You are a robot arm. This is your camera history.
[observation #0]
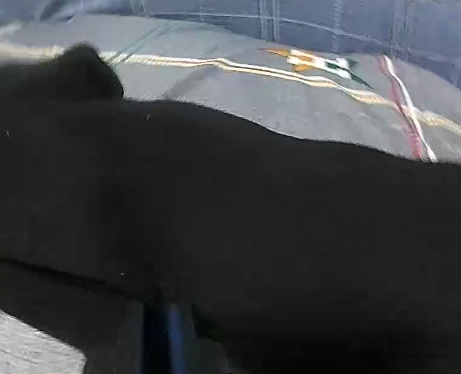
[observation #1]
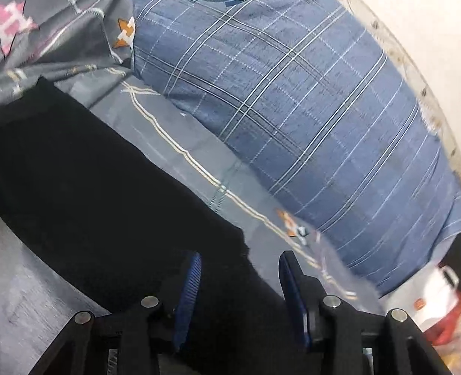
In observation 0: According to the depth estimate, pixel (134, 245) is 13 cm from the camera.
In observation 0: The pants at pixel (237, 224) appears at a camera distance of 14 cm.
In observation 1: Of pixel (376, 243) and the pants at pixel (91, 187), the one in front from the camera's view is the pants at pixel (91, 187).
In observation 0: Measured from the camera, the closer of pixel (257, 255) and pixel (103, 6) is pixel (257, 255).
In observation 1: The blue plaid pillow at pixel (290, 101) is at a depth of 43 cm.
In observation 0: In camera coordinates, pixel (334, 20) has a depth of 37 cm.
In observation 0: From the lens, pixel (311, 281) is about 12 cm away.
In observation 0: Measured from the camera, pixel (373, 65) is 34 cm away.
